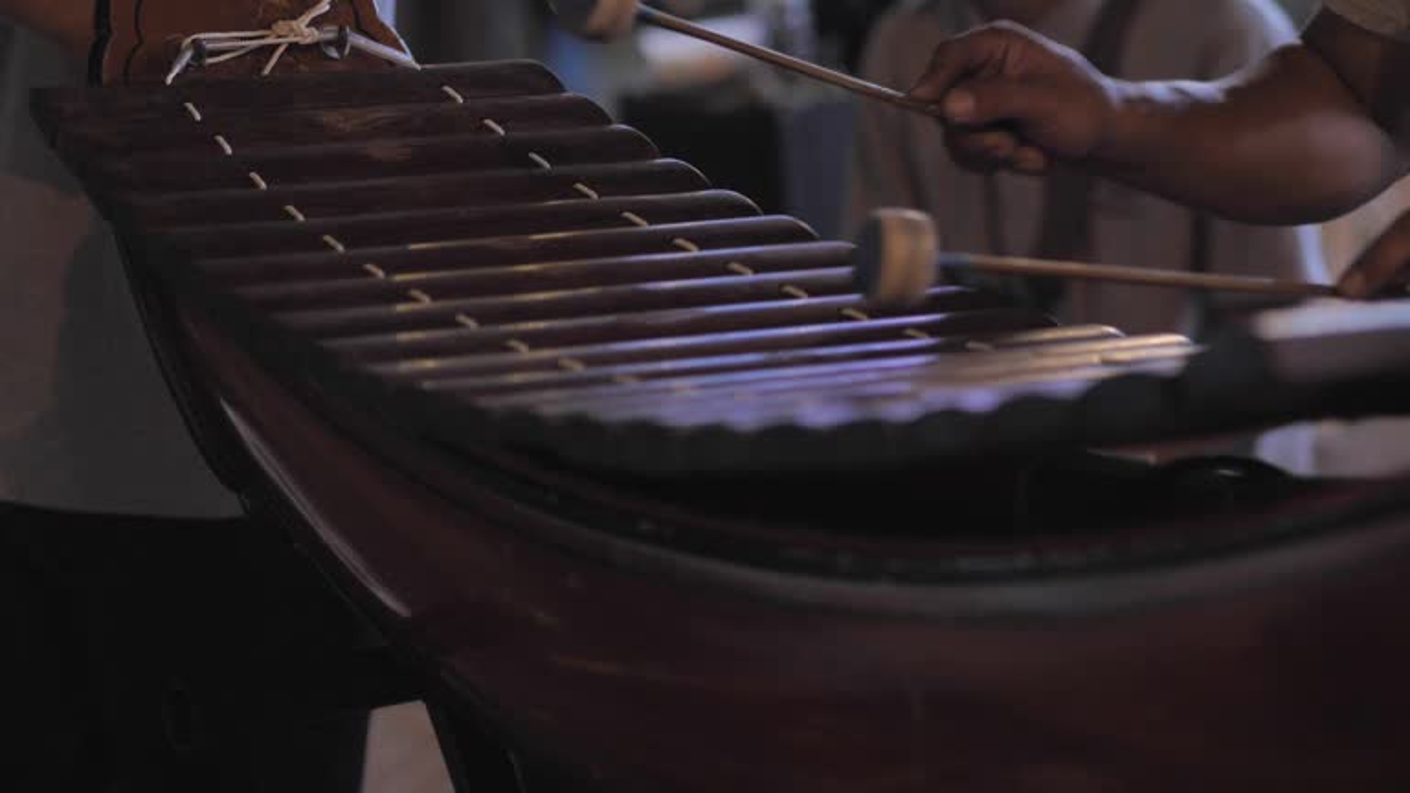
Between the surface at [67, 503] and the mallet at pixel [924, 265], the distance is 0.75 m.
The z-distance from the camera to the mallet at pixel [924, 265] is 1.69 m.
The vector from the surface at [322, 134] to the surface at [55, 325] has a length of 0.26 m.
Measured from the camera, the surface at [67, 503] is 2.13 m away.
The distance between the lens and the surface at [322, 134] is 2.02 m.
